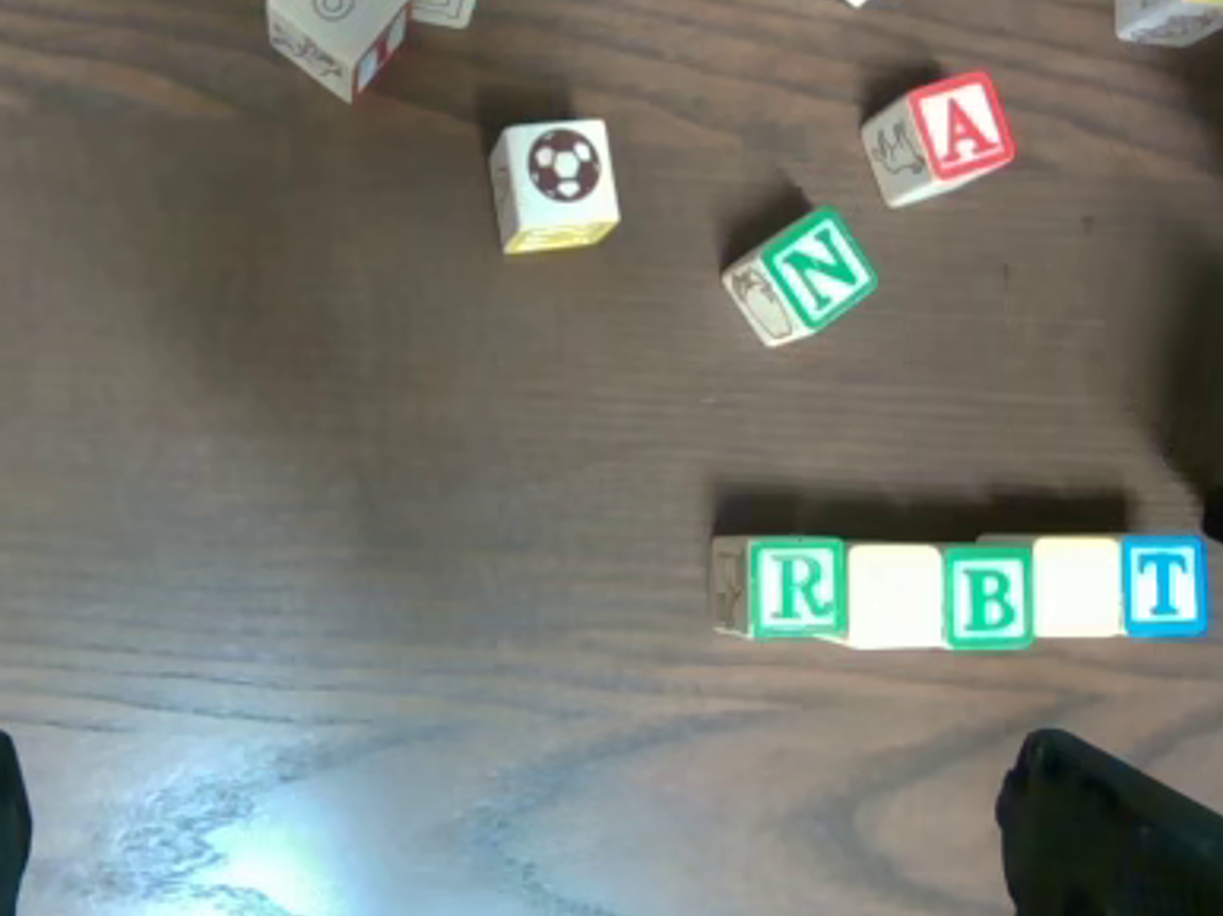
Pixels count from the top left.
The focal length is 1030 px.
### Suppose someone pokes the ball-picture cube near (x=803, y=280) so it slides right in the picture; does it go away from the centre or toward the centre of the frame? Format: JSON
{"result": "away from the centre"}

### If one person said the pale block near (x=549, y=156) is left of the ball-picture cube near (x=803, y=280) and another said the ball-picture cube near (x=803, y=280) is left of the pale block near (x=549, y=156), which claim would be right, the second claim or the first claim? Format: JSON
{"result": "the first claim"}

